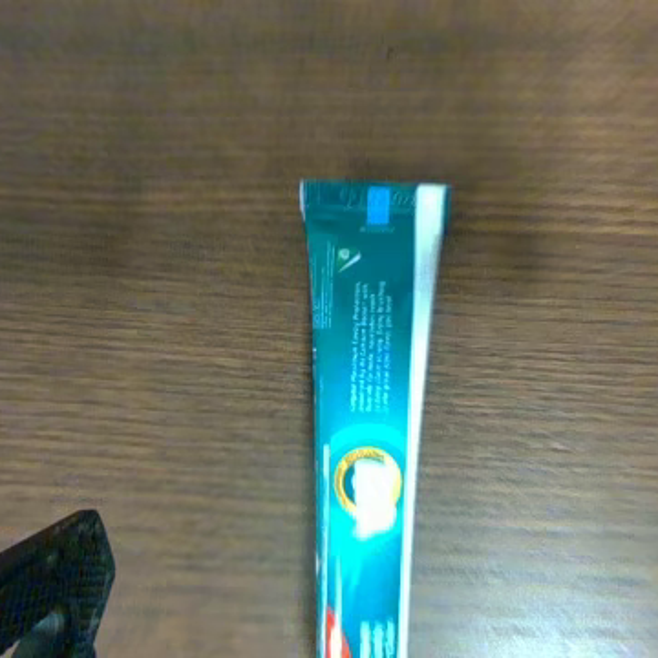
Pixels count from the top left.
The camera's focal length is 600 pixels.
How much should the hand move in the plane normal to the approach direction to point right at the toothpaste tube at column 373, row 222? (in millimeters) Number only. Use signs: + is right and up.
(-5, 36)
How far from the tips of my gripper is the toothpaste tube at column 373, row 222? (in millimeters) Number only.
74
